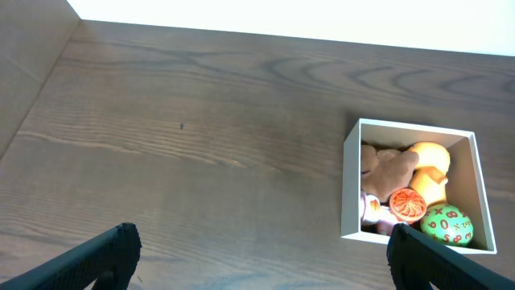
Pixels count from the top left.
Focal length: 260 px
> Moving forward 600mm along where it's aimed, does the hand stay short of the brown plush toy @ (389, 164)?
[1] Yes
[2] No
[2]
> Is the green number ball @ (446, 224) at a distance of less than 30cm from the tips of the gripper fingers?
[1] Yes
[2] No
[2]
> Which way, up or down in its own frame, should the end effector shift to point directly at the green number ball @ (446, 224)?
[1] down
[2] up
[1]
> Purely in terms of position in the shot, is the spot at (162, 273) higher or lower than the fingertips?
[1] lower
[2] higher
[1]
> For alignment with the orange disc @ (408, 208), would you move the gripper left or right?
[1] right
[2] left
[1]
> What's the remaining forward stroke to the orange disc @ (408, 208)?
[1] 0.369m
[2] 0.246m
[2]
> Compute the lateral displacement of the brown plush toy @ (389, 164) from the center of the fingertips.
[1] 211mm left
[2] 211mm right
[2]
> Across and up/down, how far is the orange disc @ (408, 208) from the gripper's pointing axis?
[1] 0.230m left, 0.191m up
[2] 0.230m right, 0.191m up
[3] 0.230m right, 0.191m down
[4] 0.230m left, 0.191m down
[3]
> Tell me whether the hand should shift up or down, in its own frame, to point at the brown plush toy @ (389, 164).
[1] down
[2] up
[1]
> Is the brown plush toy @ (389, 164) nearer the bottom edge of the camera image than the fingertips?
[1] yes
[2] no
[2]
